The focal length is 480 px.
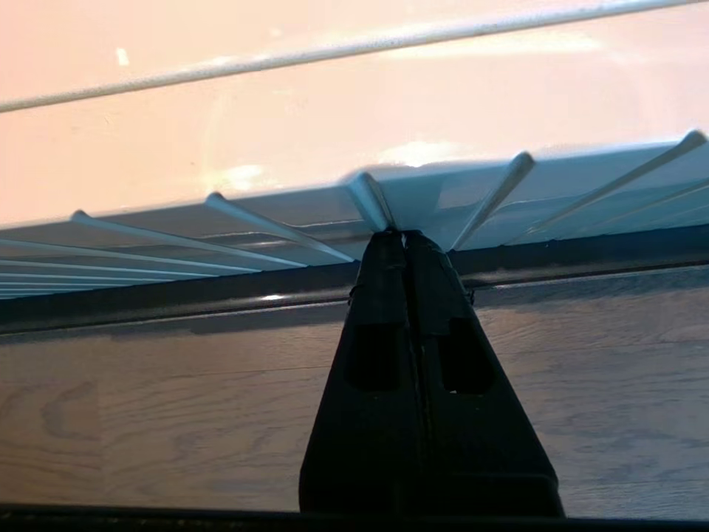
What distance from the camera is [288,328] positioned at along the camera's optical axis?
0.505 m

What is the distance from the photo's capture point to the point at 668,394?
0.454 m

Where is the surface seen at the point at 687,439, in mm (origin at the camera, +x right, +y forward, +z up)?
(319, 450, -166)

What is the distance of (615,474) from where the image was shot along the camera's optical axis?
45.6 centimetres

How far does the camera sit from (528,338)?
473 millimetres

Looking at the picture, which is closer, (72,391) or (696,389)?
(696,389)

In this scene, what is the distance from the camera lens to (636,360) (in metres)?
0.459

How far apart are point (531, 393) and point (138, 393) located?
1.367 ft

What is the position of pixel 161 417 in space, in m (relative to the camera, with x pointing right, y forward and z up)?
(-0.211, 0.517, -0.165)

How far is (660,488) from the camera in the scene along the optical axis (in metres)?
0.450

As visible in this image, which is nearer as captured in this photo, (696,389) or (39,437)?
(696,389)

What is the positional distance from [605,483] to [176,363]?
1.493ft

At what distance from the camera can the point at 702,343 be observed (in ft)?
1.484

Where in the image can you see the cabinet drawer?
(548,196)

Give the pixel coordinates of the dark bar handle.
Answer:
(178, 296)

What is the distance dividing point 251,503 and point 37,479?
0.251 m

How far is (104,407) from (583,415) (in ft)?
1.659

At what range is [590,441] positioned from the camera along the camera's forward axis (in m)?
0.461
